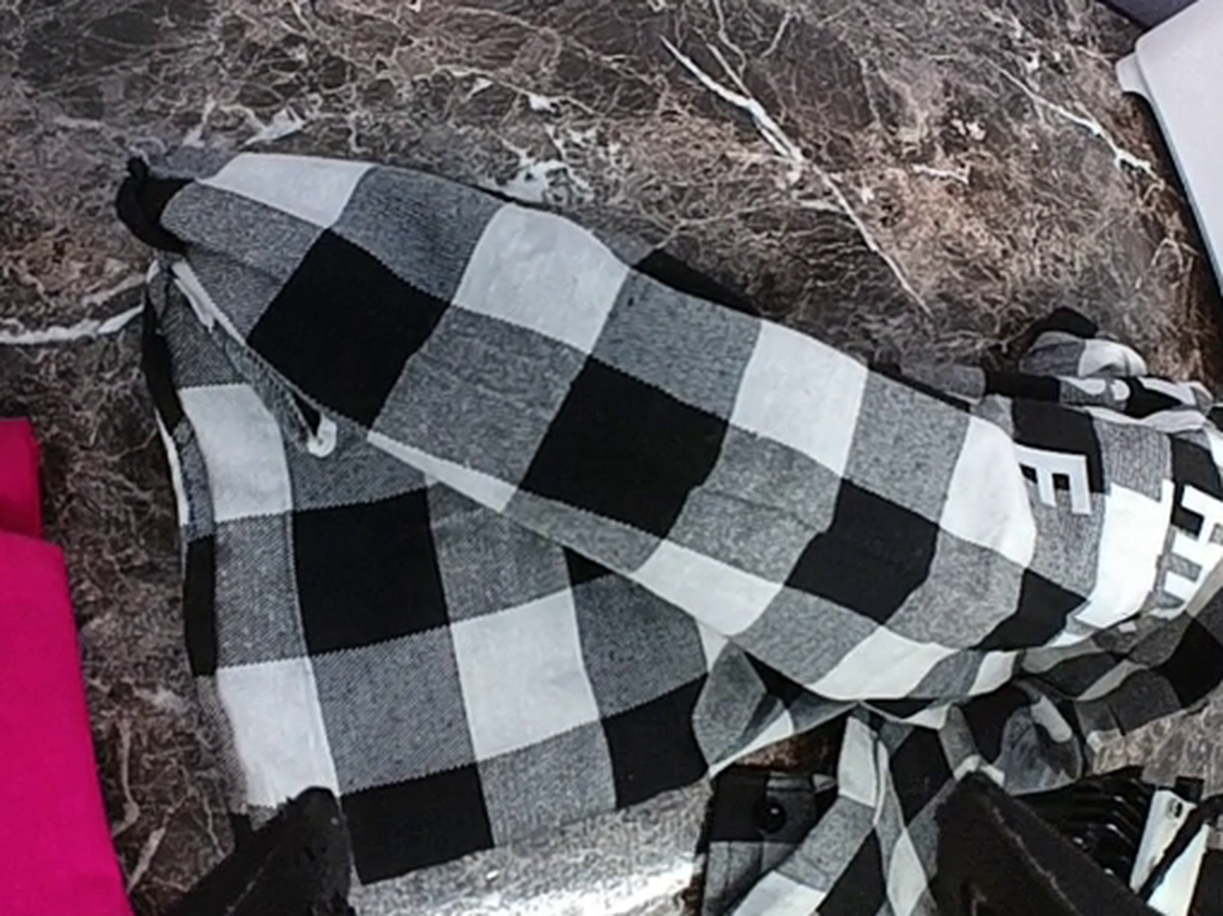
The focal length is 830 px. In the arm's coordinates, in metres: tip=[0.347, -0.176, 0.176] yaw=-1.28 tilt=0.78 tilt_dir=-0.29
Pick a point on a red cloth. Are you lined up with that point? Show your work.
Red cloth: pixel (1, 873)
Spot straight below the gripper: (409, 687)
Offset right in the image ~ -0.113 m
Offset up in the image ~ -0.051 m
Image right, in the arm's axes = (cos(yaw), sin(yaw)) = (cos(-1.28), sin(-1.28)) = (0.287, -0.958)
Image up, in the arm's axes = (-sin(yaw), cos(yaw)) = (0.958, 0.287)
Move = offset right * image right + offset up * image up = -0.113 * (0.287, -0.958) + (-0.051) * (0.958, 0.287) = (-0.081, 0.094) m
Goal = tip + move = (0.347, -0.176) + (-0.081, 0.094) = (0.266, -0.082) m
Distance to move = sqrt((-0.081)**2 + 0.094**2) = 0.124 m
Lined up (within 0.02 m)? 0.124 >= 0.02, so no
